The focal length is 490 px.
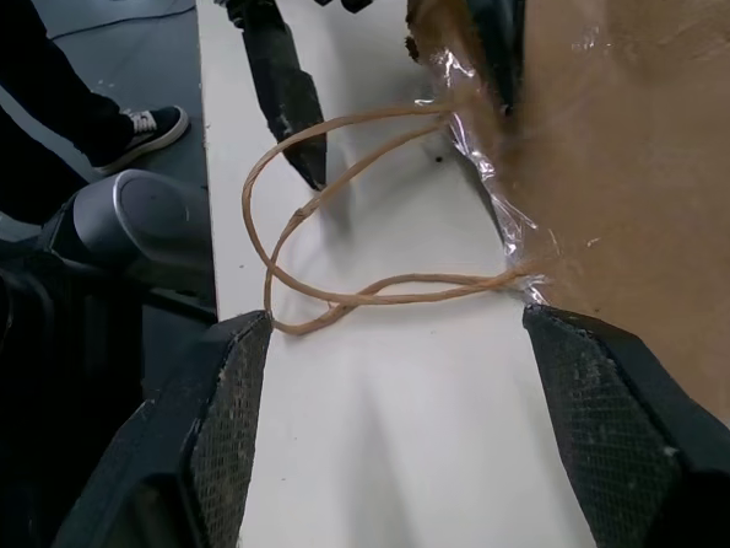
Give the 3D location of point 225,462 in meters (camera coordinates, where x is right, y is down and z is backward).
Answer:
(-0.021, 0.028, -0.070)

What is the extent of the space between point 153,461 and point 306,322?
0.147 m

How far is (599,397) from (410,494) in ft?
0.367

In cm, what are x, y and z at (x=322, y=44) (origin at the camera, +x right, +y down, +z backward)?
(-2.5, -13.2, -27.7)

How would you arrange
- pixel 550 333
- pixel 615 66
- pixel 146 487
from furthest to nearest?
pixel 615 66
pixel 550 333
pixel 146 487

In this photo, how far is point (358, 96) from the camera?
0.251m

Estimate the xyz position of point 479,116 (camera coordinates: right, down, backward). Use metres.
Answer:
(0.042, -0.058, -0.177)

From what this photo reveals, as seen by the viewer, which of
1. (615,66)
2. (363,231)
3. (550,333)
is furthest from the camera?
(363,231)

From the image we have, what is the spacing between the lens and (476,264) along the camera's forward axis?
19.7 centimetres

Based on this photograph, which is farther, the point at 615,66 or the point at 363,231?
the point at 363,231

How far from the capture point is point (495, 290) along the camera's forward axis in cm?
19.7

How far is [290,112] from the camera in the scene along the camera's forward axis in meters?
0.184

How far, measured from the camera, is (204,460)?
63 mm

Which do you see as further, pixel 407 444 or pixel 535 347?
pixel 407 444

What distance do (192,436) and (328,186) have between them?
176mm

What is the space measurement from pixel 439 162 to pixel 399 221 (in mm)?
34

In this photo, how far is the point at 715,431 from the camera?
0.202 ft

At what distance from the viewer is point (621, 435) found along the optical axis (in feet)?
0.225

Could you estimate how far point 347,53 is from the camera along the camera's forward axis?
0.887 feet

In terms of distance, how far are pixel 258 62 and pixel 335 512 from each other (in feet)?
0.562

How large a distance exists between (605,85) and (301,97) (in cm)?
11.0

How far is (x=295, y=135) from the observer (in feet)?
0.591
